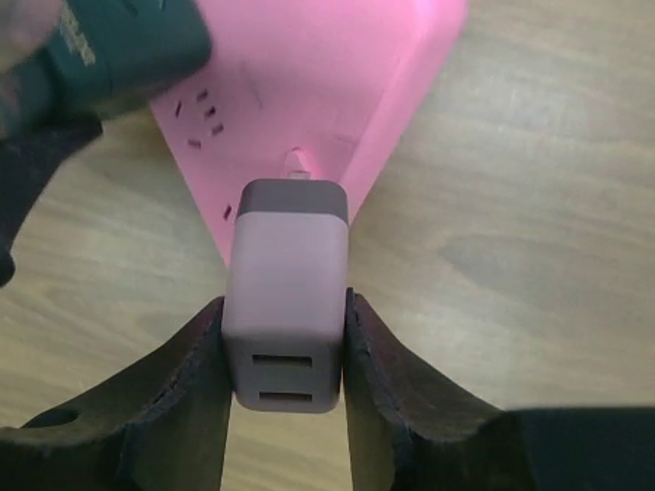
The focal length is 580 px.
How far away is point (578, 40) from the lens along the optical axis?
0.745 feet

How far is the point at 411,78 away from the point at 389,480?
118mm

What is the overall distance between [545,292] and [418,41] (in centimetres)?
14.1

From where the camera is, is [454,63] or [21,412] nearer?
[454,63]

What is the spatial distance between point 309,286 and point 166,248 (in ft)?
0.478

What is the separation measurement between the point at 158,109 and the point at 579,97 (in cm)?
16.4

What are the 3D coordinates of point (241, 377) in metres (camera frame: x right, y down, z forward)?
(-0.020, 0.030, 0.131)

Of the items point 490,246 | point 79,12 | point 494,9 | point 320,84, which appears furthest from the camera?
point 490,246

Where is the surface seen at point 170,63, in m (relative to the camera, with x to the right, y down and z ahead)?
(-0.047, -0.054, 0.169)

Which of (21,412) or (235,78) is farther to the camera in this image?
(21,412)

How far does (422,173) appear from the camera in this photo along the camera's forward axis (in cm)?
24.1

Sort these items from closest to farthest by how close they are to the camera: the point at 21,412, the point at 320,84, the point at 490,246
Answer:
the point at 320,84 → the point at 490,246 → the point at 21,412

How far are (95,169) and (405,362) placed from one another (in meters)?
0.193

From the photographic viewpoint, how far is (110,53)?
6.04 inches

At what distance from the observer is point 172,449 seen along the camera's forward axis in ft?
0.286

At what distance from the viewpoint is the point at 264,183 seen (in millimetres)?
137

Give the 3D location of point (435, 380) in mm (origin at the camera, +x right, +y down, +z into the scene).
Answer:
(17, 21, 91)

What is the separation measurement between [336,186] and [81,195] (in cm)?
15.6

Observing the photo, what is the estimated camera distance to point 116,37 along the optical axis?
15.5cm

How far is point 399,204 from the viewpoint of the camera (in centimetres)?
24.4

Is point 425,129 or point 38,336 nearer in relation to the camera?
point 425,129

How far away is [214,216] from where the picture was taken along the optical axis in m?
0.217

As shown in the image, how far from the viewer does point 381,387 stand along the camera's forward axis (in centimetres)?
8.8
